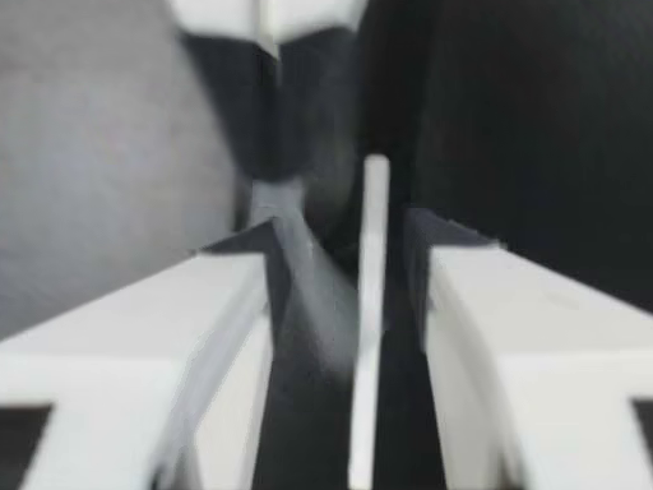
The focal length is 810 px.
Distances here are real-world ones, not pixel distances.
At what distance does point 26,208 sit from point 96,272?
0.048 meters

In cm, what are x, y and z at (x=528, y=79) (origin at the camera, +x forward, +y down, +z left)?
(35.1, -7.2, -8.8)

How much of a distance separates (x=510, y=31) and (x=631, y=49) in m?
0.051

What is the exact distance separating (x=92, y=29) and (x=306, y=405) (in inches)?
8.05

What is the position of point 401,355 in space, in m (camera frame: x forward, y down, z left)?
(0.358, 0.049, -0.033)

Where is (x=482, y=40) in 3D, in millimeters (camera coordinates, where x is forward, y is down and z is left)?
(355, -90, -68)

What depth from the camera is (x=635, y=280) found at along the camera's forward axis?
34.0cm

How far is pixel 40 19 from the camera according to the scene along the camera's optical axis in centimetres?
39.3

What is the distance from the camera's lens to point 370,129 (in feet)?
1.192

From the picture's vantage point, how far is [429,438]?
0.355m

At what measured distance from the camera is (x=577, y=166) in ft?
1.137

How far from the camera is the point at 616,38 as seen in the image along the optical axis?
0.345m

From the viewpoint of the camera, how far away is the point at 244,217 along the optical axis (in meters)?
0.373

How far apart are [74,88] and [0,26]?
0.051 metres

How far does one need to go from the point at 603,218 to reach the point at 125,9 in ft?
0.786

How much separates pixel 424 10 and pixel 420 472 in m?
0.204

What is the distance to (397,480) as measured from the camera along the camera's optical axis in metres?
0.358

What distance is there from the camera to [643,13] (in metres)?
0.343
